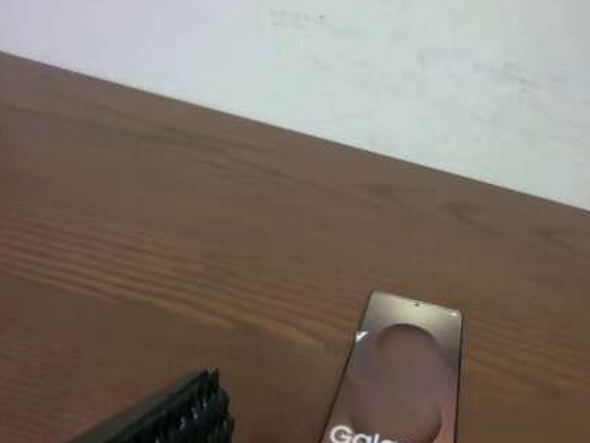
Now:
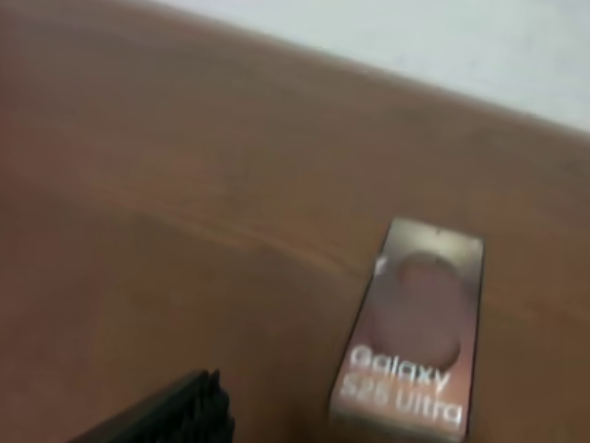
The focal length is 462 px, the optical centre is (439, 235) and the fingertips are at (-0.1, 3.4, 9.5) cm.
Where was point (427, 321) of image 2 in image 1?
[408, 395]
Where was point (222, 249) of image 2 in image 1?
[200, 328]
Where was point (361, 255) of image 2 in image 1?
[340, 330]
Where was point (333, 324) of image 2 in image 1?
[312, 404]
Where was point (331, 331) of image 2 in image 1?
[310, 410]
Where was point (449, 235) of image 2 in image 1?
[428, 306]
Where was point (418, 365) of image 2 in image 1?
out of view
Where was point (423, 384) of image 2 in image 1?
out of view
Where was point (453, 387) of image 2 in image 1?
out of view
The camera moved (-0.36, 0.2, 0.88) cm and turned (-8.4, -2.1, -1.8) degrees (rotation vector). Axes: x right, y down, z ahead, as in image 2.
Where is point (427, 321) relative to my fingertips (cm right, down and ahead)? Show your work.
Match in image 1: (408, 395)
Lens distortion: small
Corrected for the turn = (408, 395) rotated by (8.4, 2.1, 1.8) degrees = (422, 321)
Shift in x = 422 - 427 = -5 px, too small to triangulate
Depth by eye ≈ 29.6 cm
Right of the camera = (x - centre x) × depth / focal length = (427 - 439) × 29.6 / 462 = -0.8 cm
Down from the camera = (y - centre y) × depth / focal length = (321 - 235) × 29.6 / 462 = 5.5 cm
Offset = (right, down, depth) - fingertips = (-0.8, 5.5, 29.6) - (-0.1, 3.4, 9.5) = (-0.7, 2.1, 20.1) cm
Would closing now pinch that exact spot? no
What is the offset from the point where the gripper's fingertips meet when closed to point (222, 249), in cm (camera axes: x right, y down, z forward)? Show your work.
Match in image 1: (200, 328)
Lens distortion: small
Corrected for the turn = (200, 328) rotated by (8.4, 2.1, 1.8) degrees = (223, 251)
Shift in y = 251 - 249 = 2 px, too small to triangulate
Depth by eye ≈ 29.7 cm
Right of the camera ≈ -14.1 cm
Down from the camera ≈ 0.9 cm
Offset = (right, down, depth) - fingertips = (-14.1, 0.9, 29.7) - (-0.1, 3.4, 9.5) = (-14.0, -2.5, 20.2) cm
Would closing now pinch that exact spot? no
